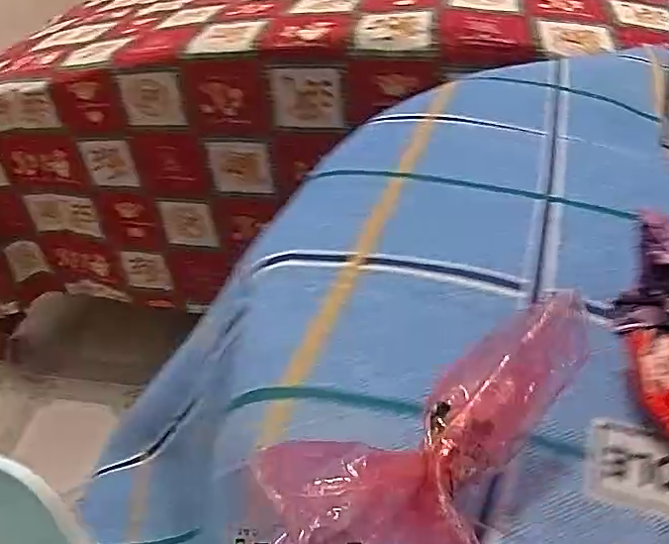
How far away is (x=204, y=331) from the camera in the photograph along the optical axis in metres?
0.391

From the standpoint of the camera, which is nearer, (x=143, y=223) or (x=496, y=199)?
(x=496, y=199)

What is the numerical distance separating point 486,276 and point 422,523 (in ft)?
0.479

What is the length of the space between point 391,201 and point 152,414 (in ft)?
0.853

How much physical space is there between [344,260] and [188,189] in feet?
1.849

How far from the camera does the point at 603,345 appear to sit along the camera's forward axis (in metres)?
0.228

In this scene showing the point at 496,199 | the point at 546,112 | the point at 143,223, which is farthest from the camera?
the point at 143,223

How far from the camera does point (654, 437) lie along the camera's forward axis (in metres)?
0.192

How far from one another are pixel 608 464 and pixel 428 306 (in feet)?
0.311

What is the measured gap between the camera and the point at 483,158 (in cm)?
33.8

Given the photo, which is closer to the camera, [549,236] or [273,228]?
[549,236]

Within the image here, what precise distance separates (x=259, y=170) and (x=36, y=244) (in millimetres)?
445

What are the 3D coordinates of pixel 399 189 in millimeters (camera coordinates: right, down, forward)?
(33, -43, 316)

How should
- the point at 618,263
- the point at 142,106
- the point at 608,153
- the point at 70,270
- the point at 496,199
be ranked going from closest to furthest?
the point at 618,263
the point at 496,199
the point at 608,153
the point at 142,106
the point at 70,270

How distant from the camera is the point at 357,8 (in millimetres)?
683

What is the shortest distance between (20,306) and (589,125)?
979 millimetres

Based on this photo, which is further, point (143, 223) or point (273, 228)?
point (143, 223)

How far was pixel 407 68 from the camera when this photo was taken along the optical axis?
2.039ft

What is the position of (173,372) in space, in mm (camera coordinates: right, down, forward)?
(-116, 70, 425)

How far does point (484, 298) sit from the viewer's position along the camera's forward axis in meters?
0.247

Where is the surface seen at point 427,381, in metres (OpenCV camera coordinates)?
(0.033, 0.038, 0.213)

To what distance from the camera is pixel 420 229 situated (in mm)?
287

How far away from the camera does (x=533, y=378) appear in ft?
0.520
